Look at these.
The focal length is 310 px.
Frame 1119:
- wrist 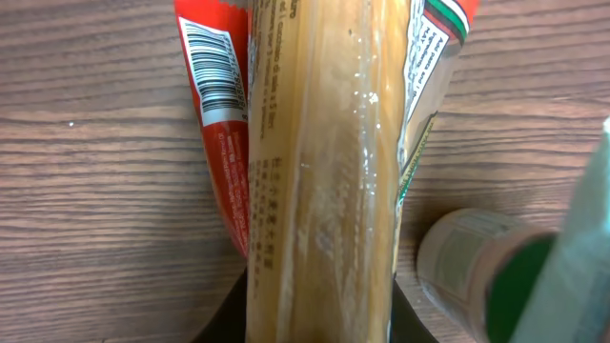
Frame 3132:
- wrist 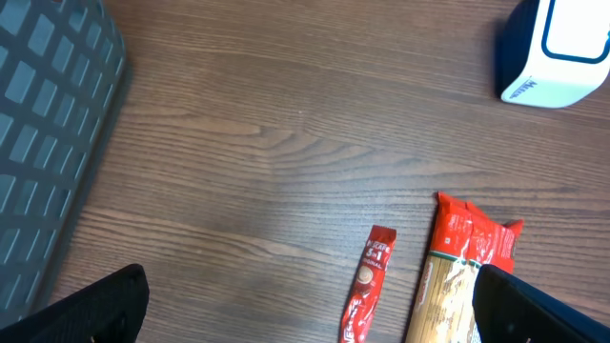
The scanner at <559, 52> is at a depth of 318mm.
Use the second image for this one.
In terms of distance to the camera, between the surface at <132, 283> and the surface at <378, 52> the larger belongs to the surface at <378, 52>.
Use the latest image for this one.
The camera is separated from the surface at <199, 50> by 371mm.
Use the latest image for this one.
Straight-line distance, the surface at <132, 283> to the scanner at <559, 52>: 418mm.
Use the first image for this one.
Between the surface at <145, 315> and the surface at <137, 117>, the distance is 110mm.
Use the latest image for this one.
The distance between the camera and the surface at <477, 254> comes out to 308mm.
